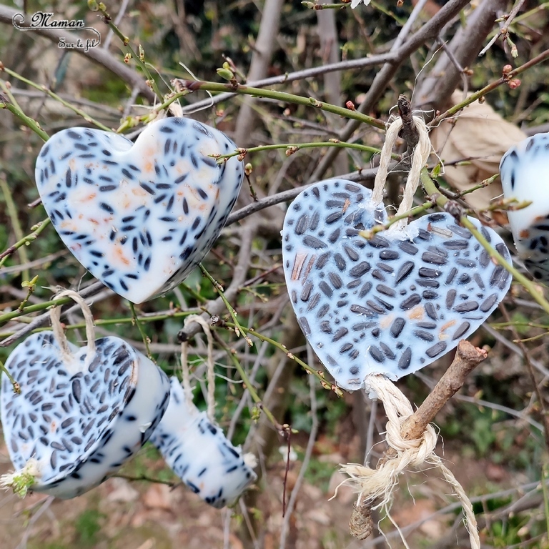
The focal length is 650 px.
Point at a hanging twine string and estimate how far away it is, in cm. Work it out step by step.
Pixel: (414, 168)
Edges: (389, 229), (413, 116)
Apparent size = sqrt((413 - 389)^2 + (229 - 116)^2) = 116 px
Physical size: about 4.6 cm
Distance = focal length * physical size / apparent size = 650 * 4.6 / 116 = 25.8 cm
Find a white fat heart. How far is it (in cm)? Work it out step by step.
Pixel: (383, 282)
Edges: (282, 252), (488, 314)
Apparent size = sqrt((488 - 282)^2 + (314 - 252)^2) = 215 px
Physical size: about 9.1 cm
Distance = focal length * physical size / apparent size = 650 * 9.1 / 215 = 27.5 cm
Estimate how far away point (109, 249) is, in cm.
29.1
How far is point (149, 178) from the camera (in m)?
0.28
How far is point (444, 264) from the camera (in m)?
0.27
